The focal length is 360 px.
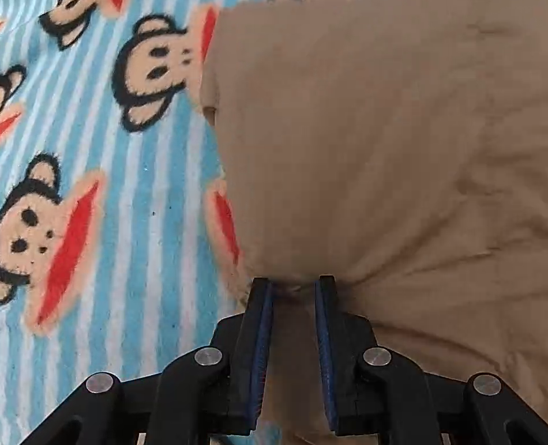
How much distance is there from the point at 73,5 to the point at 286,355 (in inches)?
9.72

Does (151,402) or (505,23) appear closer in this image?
(151,402)

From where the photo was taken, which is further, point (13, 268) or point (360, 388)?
point (13, 268)

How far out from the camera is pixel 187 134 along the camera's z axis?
6.08 inches

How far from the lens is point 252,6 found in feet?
0.43

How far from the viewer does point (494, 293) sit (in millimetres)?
96

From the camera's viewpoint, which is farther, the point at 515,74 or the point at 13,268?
the point at 13,268

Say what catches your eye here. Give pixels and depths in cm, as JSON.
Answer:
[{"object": "monkey blanket", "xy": [3, 149], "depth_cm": 15.9}, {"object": "tan puffer coat", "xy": [494, 159], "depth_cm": 10.0}]

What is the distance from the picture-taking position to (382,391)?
0.223 feet

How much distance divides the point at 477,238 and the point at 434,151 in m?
0.03

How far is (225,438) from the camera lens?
11.6 cm

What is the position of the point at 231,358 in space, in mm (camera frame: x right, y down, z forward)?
(-10, 33, 81)

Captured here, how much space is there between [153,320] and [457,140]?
0.421 feet

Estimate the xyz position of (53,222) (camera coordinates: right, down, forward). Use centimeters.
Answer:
(-10.3, 0.2, 14.4)

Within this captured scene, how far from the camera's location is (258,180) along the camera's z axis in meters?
0.11

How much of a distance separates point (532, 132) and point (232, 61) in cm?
11.4

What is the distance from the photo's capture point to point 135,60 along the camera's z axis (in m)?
0.17

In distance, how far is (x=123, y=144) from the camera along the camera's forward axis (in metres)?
0.15
